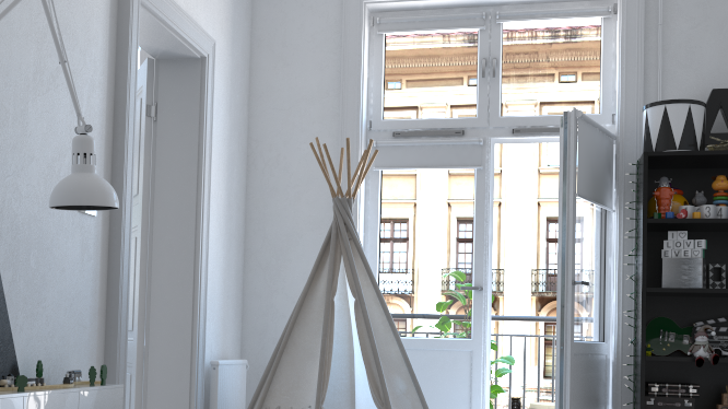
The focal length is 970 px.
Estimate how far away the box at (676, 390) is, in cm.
440.0
